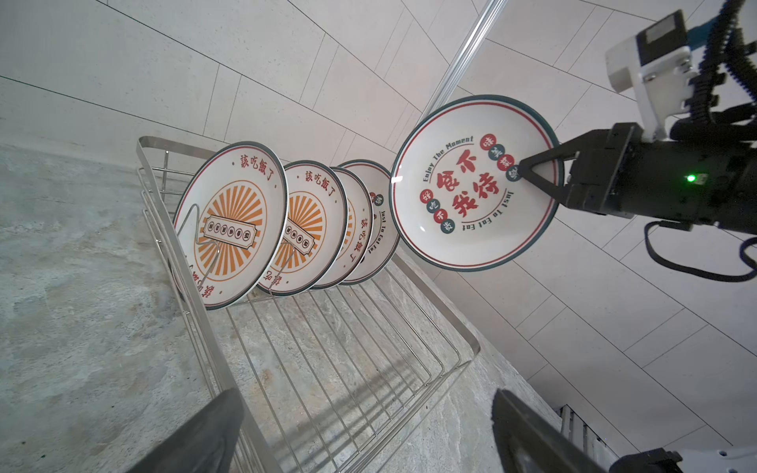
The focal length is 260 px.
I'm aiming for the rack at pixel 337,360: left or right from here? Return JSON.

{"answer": "left"}

